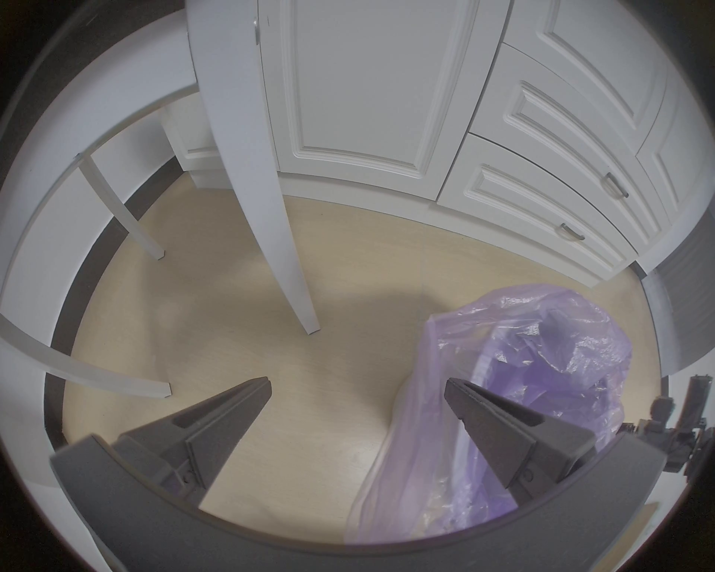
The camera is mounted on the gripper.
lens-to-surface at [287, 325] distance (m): 0.34
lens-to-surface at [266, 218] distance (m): 0.11
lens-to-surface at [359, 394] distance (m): 0.30
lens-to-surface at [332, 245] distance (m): 0.45
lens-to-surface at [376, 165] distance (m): 0.39
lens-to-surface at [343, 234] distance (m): 0.47
